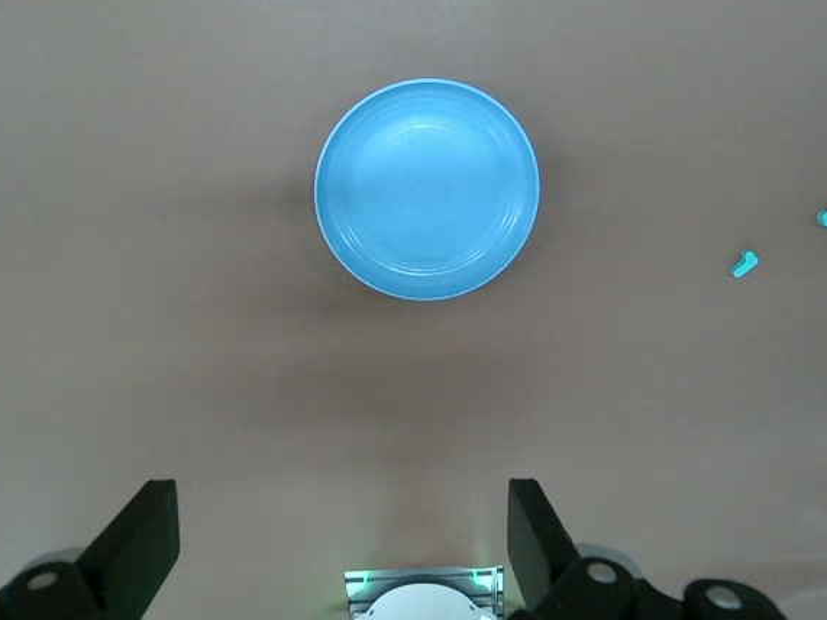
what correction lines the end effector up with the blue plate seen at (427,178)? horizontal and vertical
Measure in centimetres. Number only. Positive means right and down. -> (5.3, -12.1)
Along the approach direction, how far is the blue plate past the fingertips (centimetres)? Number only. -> 35.5
